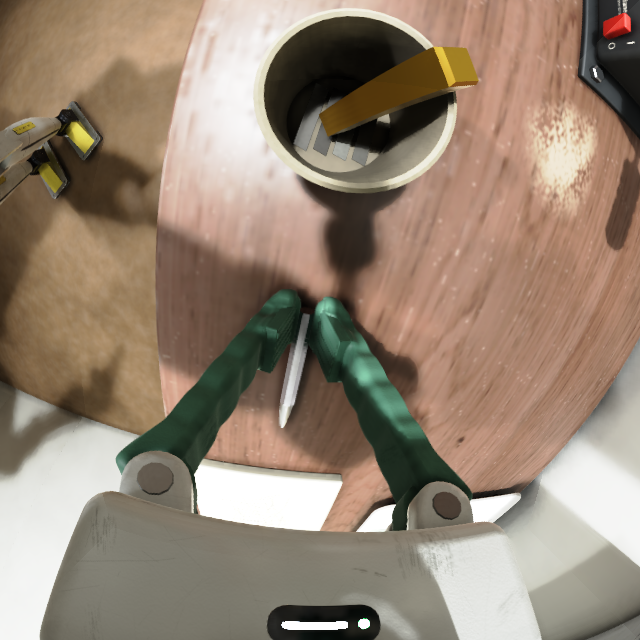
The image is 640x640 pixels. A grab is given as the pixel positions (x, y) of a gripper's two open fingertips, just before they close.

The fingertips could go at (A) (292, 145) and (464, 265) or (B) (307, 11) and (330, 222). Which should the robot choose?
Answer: B

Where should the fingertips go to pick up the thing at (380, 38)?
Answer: [[244, 48], [451, 175]]

